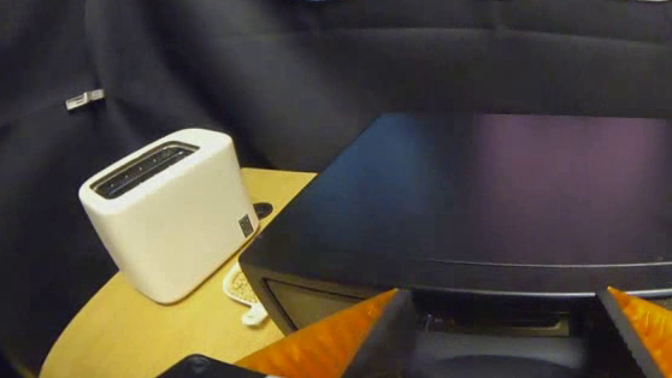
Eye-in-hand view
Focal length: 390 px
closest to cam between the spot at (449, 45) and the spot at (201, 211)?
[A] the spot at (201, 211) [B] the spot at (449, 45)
A
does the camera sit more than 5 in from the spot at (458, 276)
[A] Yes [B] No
A
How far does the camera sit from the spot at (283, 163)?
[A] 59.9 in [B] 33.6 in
B
